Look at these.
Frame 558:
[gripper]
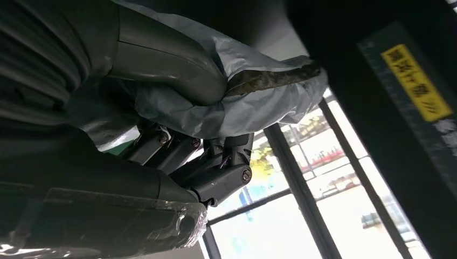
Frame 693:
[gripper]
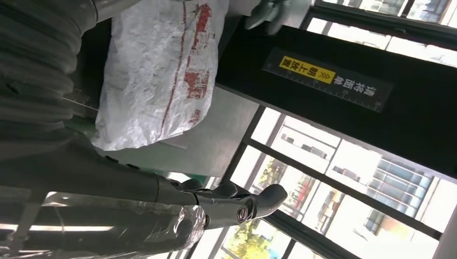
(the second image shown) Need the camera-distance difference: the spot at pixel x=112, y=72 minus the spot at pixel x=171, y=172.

-30.3 cm

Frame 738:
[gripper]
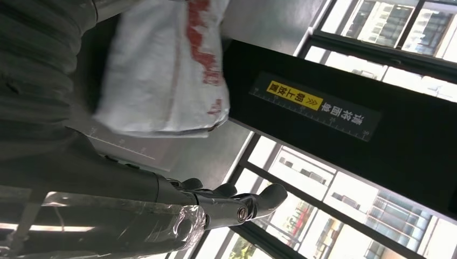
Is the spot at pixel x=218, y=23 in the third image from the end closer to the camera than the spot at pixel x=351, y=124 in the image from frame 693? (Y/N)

Y

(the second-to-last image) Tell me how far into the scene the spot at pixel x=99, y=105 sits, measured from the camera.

31.3 cm

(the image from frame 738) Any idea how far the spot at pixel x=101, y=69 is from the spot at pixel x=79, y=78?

2.9 cm

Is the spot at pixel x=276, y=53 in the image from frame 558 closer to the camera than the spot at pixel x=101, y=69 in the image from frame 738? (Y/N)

N

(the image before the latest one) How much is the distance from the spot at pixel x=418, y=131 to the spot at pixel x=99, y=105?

46.3 cm

